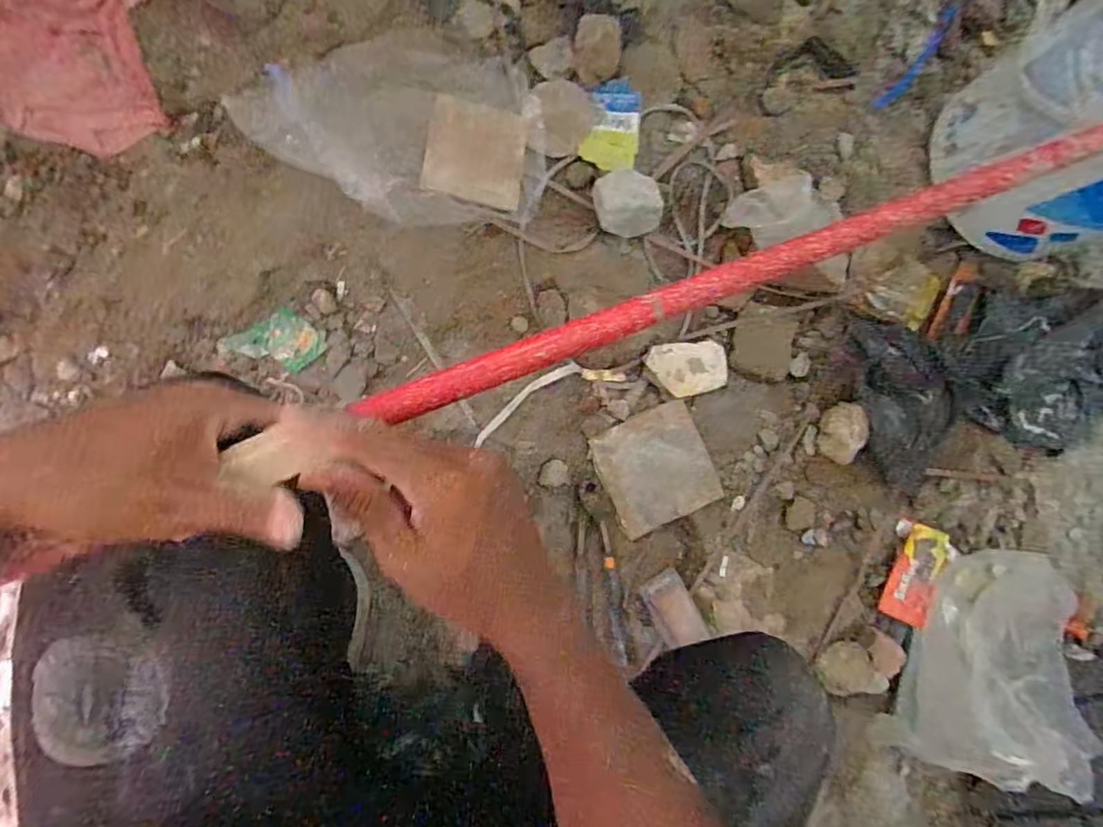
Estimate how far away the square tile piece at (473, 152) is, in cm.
65.3
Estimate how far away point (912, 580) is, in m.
0.720
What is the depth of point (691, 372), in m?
0.693
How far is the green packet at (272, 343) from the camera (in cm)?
61.8
